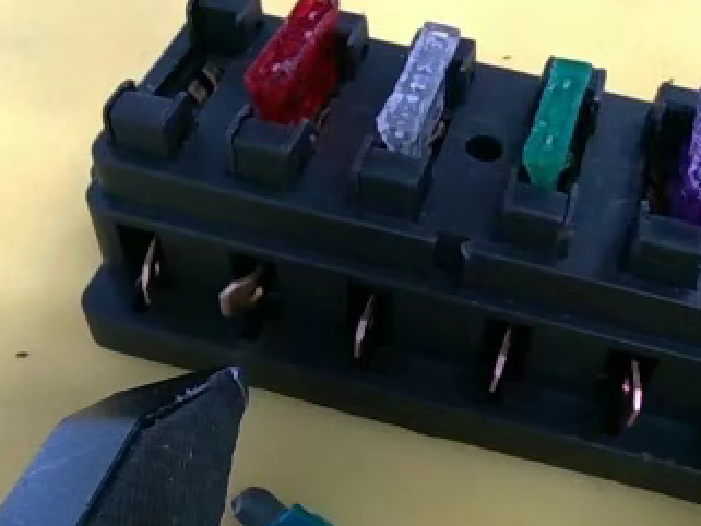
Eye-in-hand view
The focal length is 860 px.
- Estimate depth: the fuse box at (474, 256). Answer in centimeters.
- 10.1 centimeters.
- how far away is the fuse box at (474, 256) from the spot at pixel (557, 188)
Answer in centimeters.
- 1.4 centimeters.
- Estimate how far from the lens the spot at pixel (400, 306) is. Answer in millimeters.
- 108 millimeters.
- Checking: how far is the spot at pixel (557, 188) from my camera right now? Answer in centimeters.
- 10.3 centimeters.
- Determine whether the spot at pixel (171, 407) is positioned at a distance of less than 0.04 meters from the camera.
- No.
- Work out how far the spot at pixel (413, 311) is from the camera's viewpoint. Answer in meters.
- 0.108 meters.
